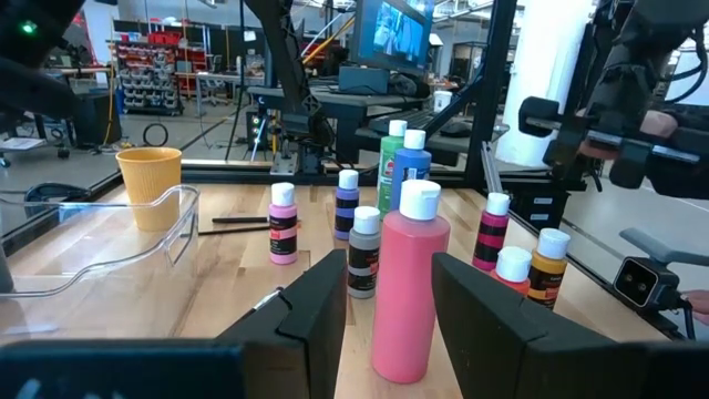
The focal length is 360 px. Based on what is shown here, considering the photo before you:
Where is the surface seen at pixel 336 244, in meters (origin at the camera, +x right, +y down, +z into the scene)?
(-0.031, 0.060, 0.522)

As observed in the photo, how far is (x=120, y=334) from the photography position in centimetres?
25.7

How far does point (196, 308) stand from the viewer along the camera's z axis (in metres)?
0.365

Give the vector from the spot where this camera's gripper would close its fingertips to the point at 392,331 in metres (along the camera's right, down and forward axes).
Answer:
(0.018, 0.084, 0.177)

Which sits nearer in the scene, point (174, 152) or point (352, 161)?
point (174, 152)

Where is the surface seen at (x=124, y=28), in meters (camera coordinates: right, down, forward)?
(-2.556, -1.913, 3.890)

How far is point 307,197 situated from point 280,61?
0.815 ft

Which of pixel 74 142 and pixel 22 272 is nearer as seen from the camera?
pixel 22 272

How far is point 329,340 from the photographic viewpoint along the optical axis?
0.078 meters

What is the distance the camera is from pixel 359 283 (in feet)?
1.309

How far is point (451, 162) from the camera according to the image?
0.925 metres

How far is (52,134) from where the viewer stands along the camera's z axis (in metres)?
3.394

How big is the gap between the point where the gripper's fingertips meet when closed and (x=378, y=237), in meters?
0.282

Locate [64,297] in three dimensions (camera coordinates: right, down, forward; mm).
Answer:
(-233, 75, 282)

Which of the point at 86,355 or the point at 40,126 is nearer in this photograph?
the point at 86,355

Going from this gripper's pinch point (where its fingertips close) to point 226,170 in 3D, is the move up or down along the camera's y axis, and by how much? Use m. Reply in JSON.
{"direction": "up", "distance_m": 0.085}

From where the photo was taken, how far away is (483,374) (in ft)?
0.239

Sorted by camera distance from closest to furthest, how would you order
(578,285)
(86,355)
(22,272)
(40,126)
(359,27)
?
(86,355)
(22,272)
(578,285)
(359,27)
(40,126)

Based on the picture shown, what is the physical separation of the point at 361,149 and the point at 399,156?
53.9cm

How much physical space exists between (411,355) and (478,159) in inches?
22.47

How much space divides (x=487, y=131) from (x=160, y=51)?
4.287 metres

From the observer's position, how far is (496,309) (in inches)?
2.70

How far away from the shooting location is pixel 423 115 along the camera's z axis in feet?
3.532

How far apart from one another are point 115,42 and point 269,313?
4.894m

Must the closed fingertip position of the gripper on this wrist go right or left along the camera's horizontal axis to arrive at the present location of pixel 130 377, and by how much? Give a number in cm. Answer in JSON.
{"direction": "left", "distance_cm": 3.3}

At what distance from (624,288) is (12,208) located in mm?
729

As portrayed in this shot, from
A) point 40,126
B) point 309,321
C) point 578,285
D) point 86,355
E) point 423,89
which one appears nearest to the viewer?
point 86,355
